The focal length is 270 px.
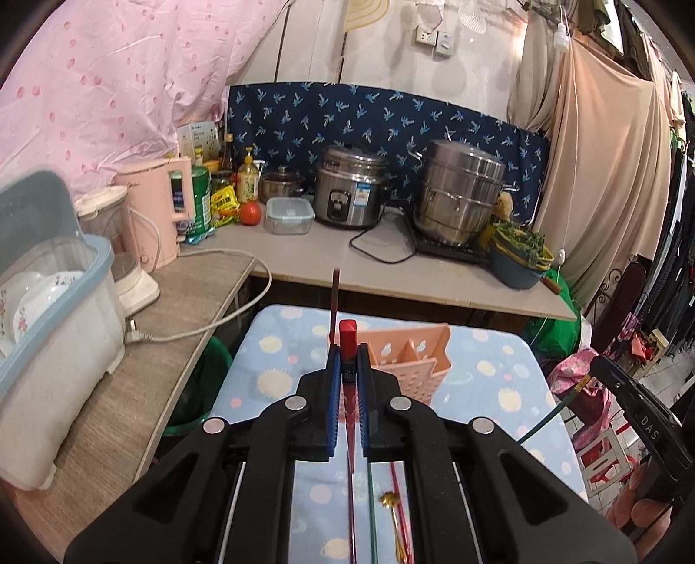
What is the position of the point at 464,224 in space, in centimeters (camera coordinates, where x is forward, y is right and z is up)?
(76.9, 36.2, 18.0)

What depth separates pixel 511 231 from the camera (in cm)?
72.2

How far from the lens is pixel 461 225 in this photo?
771 millimetres

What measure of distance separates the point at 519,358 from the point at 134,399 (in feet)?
2.562

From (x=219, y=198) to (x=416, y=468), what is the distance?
972 millimetres

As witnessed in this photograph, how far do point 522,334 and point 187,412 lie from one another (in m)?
1.203

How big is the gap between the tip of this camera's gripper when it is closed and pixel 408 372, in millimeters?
232

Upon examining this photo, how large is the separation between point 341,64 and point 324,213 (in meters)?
0.720

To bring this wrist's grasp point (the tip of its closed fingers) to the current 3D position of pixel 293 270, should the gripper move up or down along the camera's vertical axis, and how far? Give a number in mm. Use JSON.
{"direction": "up", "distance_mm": 61}

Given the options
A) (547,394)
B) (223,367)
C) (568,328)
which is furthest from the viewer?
(568,328)

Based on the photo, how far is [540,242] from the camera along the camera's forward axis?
0.667 meters

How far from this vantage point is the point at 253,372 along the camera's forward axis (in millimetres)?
437

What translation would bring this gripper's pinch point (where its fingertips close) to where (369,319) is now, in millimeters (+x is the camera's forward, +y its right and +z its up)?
(469, 47, -52)

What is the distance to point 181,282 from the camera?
19.74 inches

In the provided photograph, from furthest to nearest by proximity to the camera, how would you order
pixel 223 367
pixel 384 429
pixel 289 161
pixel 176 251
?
pixel 289 161 → pixel 223 367 → pixel 176 251 → pixel 384 429

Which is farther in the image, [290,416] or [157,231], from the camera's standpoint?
[157,231]

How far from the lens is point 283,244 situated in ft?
2.473

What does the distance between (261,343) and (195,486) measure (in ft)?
1.591

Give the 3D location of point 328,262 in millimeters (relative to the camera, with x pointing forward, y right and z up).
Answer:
(712, -53, 50)

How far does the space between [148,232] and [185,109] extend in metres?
0.564

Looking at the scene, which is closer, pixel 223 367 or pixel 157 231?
pixel 157 231

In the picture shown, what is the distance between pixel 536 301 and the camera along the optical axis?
0.729m

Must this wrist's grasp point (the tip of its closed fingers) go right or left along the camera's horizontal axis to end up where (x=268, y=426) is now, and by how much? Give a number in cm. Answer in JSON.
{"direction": "left", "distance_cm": 2.2}

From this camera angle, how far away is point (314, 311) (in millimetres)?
603

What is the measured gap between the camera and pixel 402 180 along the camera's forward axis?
1090mm

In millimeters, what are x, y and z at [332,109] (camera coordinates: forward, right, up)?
(913, -64, 691)

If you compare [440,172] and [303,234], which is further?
[303,234]
